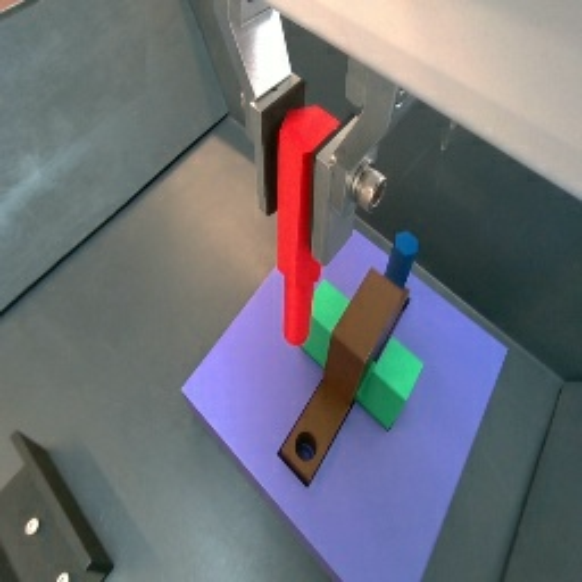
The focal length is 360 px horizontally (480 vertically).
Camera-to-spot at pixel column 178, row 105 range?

52.9 centimetres

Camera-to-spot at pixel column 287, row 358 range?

34.6 centimetres

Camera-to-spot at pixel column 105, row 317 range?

42.0 centimetres

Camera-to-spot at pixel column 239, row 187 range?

51.2 centimetres

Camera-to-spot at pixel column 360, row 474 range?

30.2 centimetres

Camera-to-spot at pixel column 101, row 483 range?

34.4 centimetres

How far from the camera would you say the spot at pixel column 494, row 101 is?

6.2 centimetres

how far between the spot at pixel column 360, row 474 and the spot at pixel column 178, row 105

45.6 centimetres

